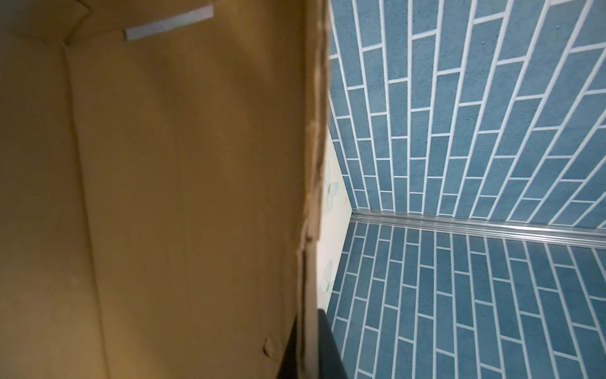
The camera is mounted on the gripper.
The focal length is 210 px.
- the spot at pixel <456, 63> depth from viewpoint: 36.3 centimetres
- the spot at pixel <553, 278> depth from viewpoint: 51.2 centimetres
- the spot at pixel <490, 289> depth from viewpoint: 53.7 centimetres
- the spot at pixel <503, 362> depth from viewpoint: 45.4 centimetres
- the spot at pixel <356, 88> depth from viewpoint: 45.3 centimetres
